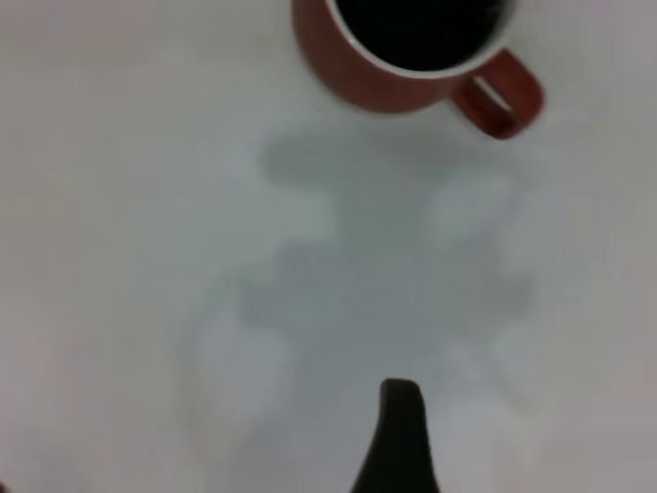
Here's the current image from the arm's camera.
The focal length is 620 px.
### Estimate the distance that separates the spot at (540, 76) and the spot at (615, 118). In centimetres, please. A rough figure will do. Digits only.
5

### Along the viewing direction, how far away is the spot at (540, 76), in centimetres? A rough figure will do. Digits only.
35

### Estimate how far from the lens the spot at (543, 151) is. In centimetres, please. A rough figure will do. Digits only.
35

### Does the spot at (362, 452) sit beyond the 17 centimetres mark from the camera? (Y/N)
Y

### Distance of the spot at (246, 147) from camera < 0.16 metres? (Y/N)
N

